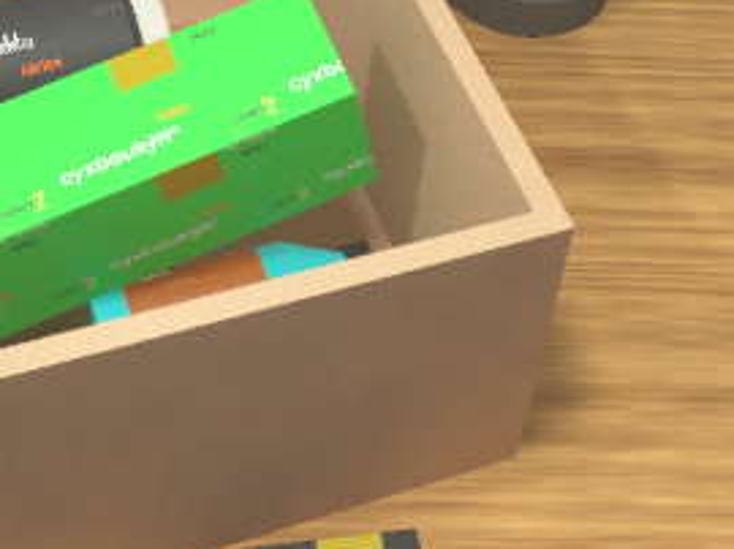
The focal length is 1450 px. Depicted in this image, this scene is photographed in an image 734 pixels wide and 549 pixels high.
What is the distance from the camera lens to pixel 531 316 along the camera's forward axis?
583 millimetres

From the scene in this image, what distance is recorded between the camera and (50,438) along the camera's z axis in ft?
1.733

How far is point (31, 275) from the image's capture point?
2.047 feet

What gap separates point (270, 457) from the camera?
59.6cm

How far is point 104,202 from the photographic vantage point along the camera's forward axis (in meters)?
0.600

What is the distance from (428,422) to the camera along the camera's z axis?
62.0 cm

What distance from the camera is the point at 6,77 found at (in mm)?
725

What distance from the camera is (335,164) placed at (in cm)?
64.2

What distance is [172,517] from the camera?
60.5 cm
